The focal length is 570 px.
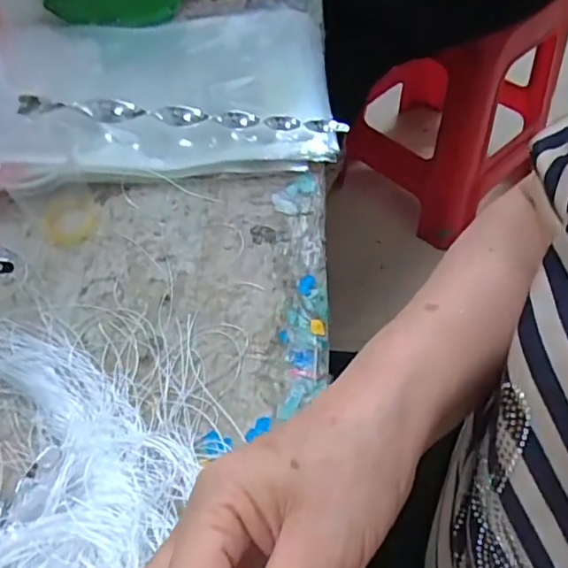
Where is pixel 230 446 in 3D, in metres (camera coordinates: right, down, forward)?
(-0.033, 0.099, 0.348)

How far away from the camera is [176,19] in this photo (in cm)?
62.5

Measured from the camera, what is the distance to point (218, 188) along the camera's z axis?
472mm

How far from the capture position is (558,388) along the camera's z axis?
0.700 feet

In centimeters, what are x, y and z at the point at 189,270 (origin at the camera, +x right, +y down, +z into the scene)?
(-7.1, -1.0, 43.0)

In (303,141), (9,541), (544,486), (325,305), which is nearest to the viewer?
(544,486)

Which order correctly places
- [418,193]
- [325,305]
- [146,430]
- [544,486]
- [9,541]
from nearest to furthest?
[544,486]
[9,541]
[146,430]
[325,305]
[418,193]

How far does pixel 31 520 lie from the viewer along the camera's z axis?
0.30 meters

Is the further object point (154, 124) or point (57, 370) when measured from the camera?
point (154, 124)

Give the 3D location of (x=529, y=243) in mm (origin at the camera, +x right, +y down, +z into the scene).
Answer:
(132, -22, 307)

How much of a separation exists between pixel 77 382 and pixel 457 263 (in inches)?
9.92

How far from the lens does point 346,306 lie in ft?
3.76

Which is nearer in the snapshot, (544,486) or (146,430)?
(544,486)

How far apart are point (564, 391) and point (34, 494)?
271 millimetres

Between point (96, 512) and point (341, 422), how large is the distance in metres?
0.18

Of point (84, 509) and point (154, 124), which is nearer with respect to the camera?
point (84, 509)

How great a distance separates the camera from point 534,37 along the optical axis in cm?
91.6

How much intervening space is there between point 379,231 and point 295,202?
79.0 cm

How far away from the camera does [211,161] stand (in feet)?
1.58

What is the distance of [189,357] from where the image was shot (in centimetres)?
38.5

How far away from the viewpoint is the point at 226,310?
0.41 metres

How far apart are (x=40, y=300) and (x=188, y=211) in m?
0.13

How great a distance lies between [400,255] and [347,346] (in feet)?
0.76
